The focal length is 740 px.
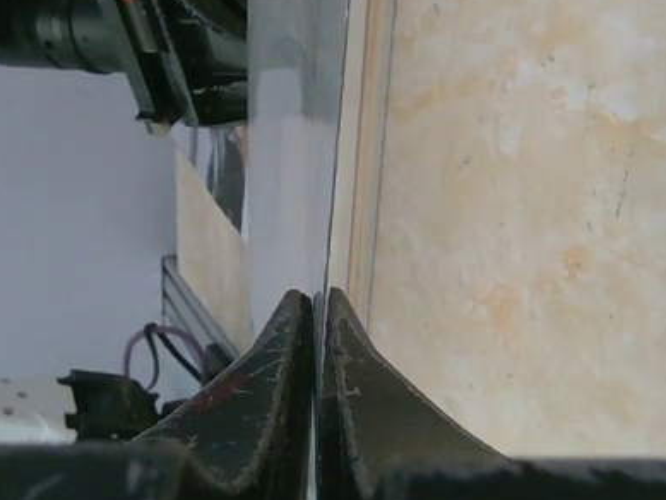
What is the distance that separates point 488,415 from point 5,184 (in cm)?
63.0

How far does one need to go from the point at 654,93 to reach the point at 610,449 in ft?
0.391

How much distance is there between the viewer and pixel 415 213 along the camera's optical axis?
0.354 m

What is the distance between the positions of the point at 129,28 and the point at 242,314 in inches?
12.03

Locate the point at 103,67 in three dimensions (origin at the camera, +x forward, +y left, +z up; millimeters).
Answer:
(398, 125, 100)

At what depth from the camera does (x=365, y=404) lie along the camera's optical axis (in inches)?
3.52

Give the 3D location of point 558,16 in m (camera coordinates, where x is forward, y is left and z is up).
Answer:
(0.251, -0.078, 0.081)

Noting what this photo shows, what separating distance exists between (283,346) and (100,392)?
492mm

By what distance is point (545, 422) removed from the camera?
284mm

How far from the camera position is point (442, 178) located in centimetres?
32.8

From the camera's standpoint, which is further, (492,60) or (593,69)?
(492,60)

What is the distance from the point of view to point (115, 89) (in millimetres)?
786

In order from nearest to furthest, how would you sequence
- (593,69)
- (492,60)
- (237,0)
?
(593,69) → (492,60) → (237,0)

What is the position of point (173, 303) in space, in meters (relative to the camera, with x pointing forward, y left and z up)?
(0.846, 0.180, -0.060)

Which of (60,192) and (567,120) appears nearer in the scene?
(567,120)

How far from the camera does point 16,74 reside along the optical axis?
2.435 feet

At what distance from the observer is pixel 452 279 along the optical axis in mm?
329

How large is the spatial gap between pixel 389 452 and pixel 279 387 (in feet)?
0.077

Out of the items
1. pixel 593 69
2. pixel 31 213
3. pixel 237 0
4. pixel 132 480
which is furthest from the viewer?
pixel 31 213

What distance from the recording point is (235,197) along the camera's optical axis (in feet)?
1.931

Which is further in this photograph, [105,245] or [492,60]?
[105,245]

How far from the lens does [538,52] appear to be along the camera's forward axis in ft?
0.861

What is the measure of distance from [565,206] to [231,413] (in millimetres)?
200
